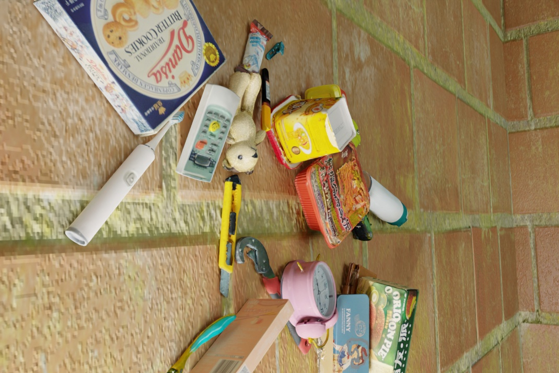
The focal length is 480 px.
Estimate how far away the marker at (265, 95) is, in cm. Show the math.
Edge pixels: (265, 68), (266, 131)
Real size across the line of sight ≈ 10.7 cm
Apparent size = √((266 - 265)² + (131 - 68)²) = 63 px
Depth = focal length · real size / apparent size = 480 · 10.7 / 63 = 81.5 cm
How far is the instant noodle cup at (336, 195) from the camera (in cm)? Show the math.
Edge pixels: (316, 159), (341, 242)
Real size across the line of sight ≈ 16.8 cm
Apparent size = √((341 - 316)² + (242 - 159)²) = 87 px
Depth = focal length · real size / apparent size = 480 · 16.8 / 87 = 92.7 cm
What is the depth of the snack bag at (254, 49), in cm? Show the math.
Edge pixels: (258, 21), (241, 72)
Real size across the line of sight ≈ 8.9 cm
Apparent size = √((258 - 241)² + (72 - 21)²) = 54 px
Depth = focal length · real size / apparent size = 480 · 8.9 / 54 = 79.1 cm
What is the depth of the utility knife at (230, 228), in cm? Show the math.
Edge pixels: (234, 174), (222, 295)
Real size across the line of sight ≈ 18.5 cm
Apparent size = √((234 - 222)² + (295 - 174)²) = 122 px
Depth = focal length · real size / apparent size = 480 · 18.5 / 122 = 72.8 cm
